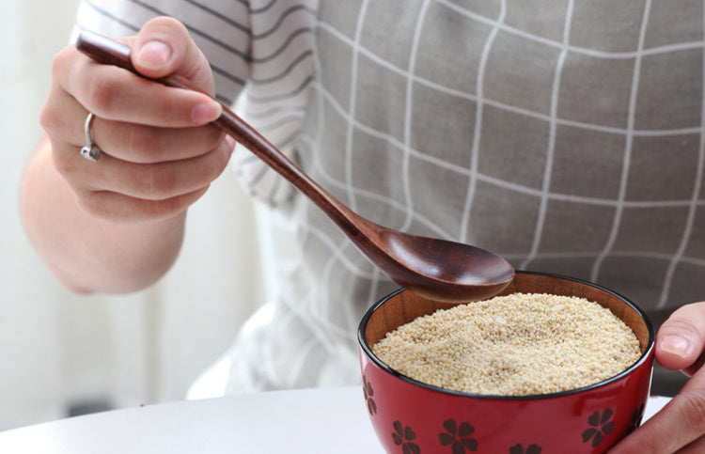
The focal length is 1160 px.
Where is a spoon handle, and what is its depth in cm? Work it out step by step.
Position in the image: (234, 130)
Edges: (85, 31), (358, 220)
Size in the image = sqrt((358 - 85)^2 + (220 - 31)^2) = 332 px
True size: about 12.3 cm
Distance = focal length * true size / size in the image = 1160 * 12.3 / 332 = 43.0 cm
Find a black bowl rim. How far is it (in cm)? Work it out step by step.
Position in the image: (507, 398)
Edges: (366, 352), (653, 341)
Size in the image = sqrt((653 - 366)^2 + (352 - 341)^2) = 287 px
True size: about 10.0 cm
Distance = focal length * true size / size in the image = 1160 * 10.0 / 287 = 40.4 cm
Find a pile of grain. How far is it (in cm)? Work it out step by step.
Position in the image: (512, 346)
Edges: (373, 350), (638, 342)
Size in the image = sqrt((638 - 373)^2 + (350 - 342)^2) = 265 px
True size: about 9.6 cm
Distance = focal length * true size / size in the image = 1160 * 9.6 / 265 = 42.0 cm
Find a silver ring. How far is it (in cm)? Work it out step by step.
Position in the image: (89, 145)
Edges: (88, 113), (91, 162)
Size in the image = sqrt((91 - 88)^2 + (162 - 113)^2) = 49 px
True size: about 1.9 cm
Distance = focal length * true size / size in the image = 1160 * 1.9 / 49 = 45.0 cm
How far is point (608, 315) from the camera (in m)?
0.431
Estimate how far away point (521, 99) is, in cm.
57.0
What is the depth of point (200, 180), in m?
0.455
